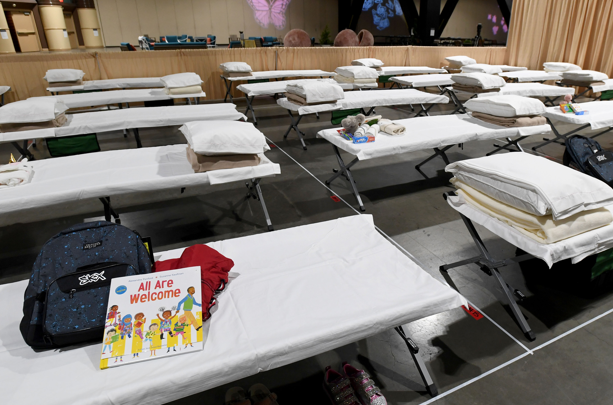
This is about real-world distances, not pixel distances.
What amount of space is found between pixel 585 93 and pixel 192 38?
10050mm

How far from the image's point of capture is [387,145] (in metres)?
2.98

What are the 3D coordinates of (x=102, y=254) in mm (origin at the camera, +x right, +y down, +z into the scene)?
(-708, 182, 1370)

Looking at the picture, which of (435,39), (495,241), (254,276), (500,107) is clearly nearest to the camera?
(254,276)

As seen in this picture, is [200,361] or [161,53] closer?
[200,361]

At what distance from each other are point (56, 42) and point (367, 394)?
1260cm

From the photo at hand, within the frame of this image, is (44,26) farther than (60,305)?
Yes

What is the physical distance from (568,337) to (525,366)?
0.35 m

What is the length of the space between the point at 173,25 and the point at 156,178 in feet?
39.4

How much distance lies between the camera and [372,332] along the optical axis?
1.29 meters

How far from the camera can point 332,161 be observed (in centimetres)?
434

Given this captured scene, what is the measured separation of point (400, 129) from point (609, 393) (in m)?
2.32

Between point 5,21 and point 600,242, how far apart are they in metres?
11.8

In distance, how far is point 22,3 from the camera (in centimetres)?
986

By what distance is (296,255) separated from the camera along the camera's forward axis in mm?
1680

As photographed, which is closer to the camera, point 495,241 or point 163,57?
point 495,241

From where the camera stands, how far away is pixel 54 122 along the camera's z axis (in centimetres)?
362

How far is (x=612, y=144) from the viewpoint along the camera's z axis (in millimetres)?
4787

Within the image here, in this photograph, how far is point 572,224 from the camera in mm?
1650

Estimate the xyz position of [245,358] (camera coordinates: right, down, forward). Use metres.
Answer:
(-0.18, 0.47, 1.14)

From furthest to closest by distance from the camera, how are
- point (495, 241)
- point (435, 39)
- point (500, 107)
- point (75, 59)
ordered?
point (435, 39)
point (75, 59)
point (500, 107)
point (495, 241)

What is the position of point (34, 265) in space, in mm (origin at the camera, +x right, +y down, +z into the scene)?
(-914, 215, 1341)

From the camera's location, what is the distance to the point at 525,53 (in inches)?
320
